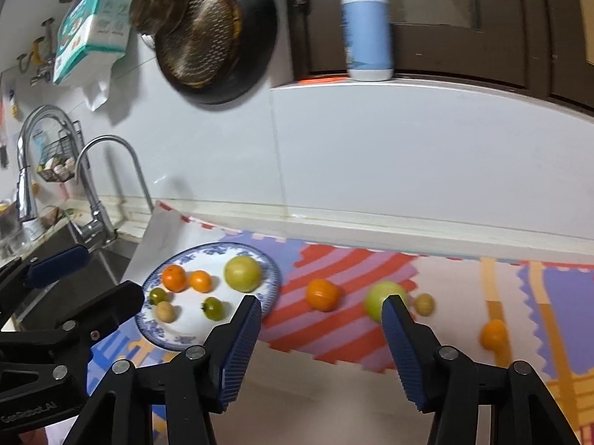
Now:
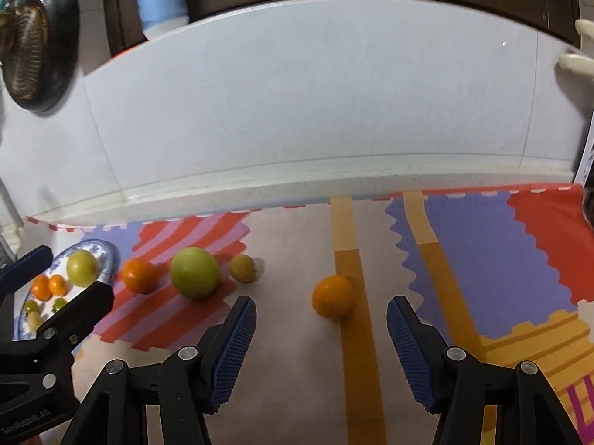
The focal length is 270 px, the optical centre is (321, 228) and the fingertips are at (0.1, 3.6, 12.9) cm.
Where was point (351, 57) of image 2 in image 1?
[522, 153]
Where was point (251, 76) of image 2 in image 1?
[448, 147]
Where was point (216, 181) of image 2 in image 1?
[389, 223]
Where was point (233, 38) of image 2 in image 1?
[440, 110]
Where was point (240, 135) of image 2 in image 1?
[423, 192]
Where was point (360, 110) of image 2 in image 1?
[517, 194]
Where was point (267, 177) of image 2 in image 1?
[433, 230]
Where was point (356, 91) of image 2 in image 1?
[519, 179]
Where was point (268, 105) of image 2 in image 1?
[454, 175]
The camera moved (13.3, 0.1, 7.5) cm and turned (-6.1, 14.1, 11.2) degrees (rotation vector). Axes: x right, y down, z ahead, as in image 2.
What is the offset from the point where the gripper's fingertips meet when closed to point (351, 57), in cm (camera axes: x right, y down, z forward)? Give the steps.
Same point in image 1: (522, 153)
Lens distortion: too large to triangulate
Depth ≈ 23.1 cm
Right of the camera ≈ 3.0 cm
Down from the camera ≈ -17.3 cm
From the fingertips = (right, down, depth) - fingertips = (3.0, -17.3, 23.1) - (0.1, 3.6, 12.9) = (2.9, -20.9, 10.2) cm
Between the fingers? no
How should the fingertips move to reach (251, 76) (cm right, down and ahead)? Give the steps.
Same point in image 1: (448, 147)
Lens distortion: too large to triangulate
Depth ≈ 24.1 cm
Right of the camera ≈ -7.2 cm
Down from the camera ≈ -15.9 cm
From the fingertips = (right, down, depth) - fingertips = (-7.2, -15.9, 24.1) - (0.1, 3.6, 12.9) = (-7.3, -19.5, 11.2) cm
Between the fingers? no
